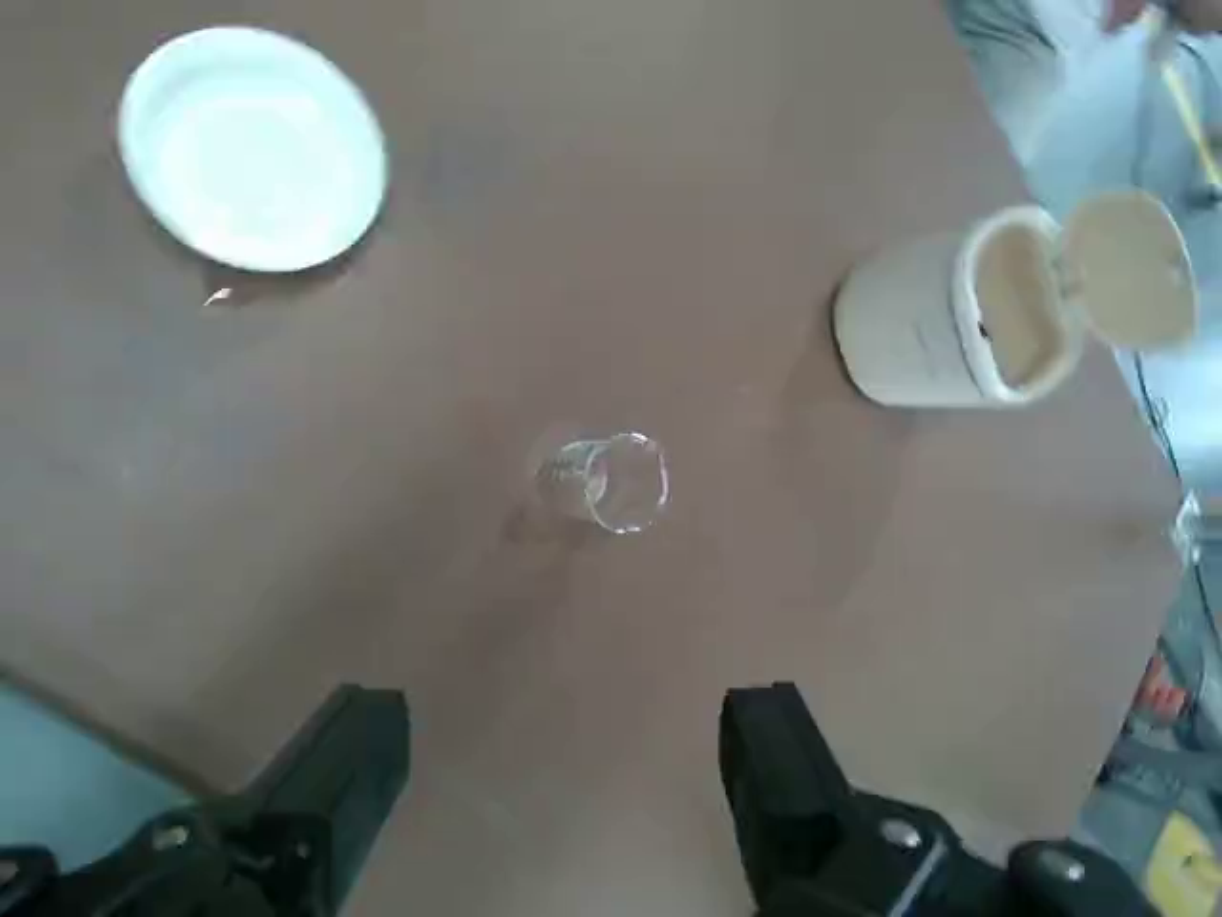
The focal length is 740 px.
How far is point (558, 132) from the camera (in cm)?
49.4
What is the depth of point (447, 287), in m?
0.460
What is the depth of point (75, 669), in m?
0.371
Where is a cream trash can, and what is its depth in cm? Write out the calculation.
Location: (978, 319)
Opposite edges: (986, 220), (1045, 394)
Apparent span = √((1045 - 986)² + (394 - 220)²) = 184 px
Actual span ≈ 13.2 cm
Depth = focal length · actual span / apparent span = 740 · 13.2 / 184 = 53.1 cm
